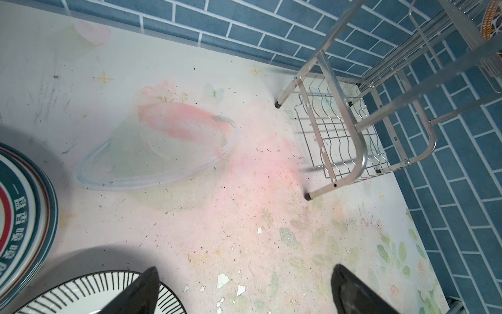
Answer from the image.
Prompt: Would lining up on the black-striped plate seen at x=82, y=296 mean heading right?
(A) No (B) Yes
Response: A

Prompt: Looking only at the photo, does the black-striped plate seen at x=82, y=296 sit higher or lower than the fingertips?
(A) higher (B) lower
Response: B

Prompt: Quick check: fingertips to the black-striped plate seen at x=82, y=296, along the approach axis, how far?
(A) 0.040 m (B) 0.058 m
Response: B

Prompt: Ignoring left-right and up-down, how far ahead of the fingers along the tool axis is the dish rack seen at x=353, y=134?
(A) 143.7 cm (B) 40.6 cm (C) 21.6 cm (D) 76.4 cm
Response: C

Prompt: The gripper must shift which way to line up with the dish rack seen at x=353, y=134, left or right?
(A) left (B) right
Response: B

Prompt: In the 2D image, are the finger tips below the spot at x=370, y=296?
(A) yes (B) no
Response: B

